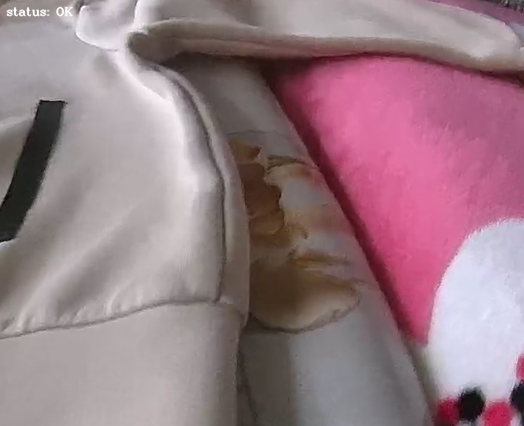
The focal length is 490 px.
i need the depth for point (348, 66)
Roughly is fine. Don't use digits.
Thirty centimetres
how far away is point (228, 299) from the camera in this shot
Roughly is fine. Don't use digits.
Fourteen centimetres
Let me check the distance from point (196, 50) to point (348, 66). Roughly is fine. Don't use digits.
Nine centimetres
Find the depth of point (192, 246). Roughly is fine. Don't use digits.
Fifteen centimetres
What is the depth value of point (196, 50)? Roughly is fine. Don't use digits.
Twenty-nine centimetres
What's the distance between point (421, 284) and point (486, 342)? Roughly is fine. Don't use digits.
Four centimetres
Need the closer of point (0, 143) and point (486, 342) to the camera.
Point (486, 342)
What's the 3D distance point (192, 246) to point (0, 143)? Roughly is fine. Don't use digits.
Fourteen centimetres
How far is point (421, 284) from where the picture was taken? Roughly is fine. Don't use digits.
Nineteen centimetres
